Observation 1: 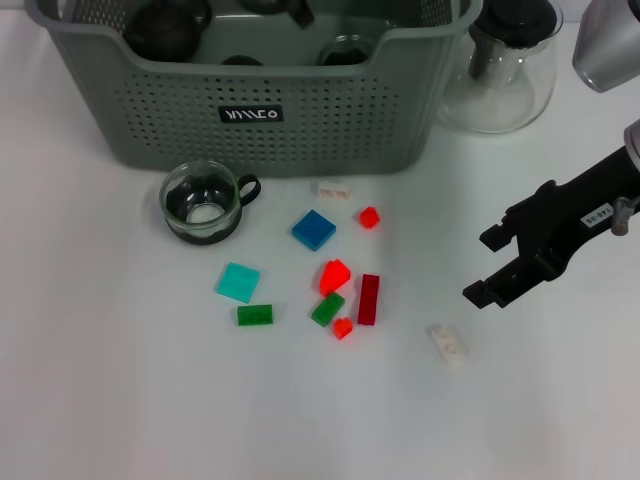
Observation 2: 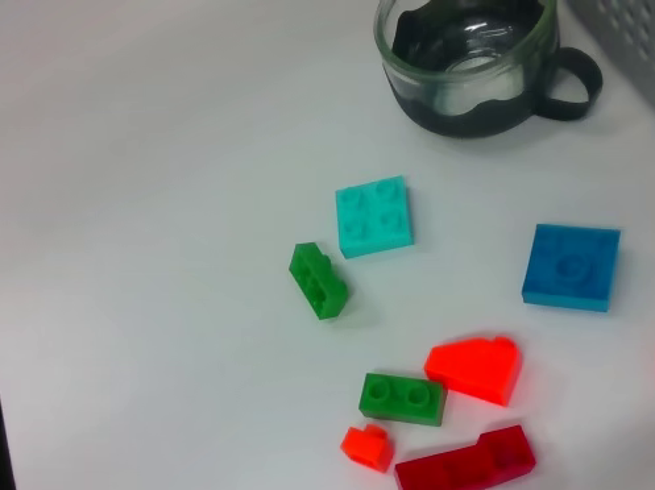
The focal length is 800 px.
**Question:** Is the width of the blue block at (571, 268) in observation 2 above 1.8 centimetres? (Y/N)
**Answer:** Y

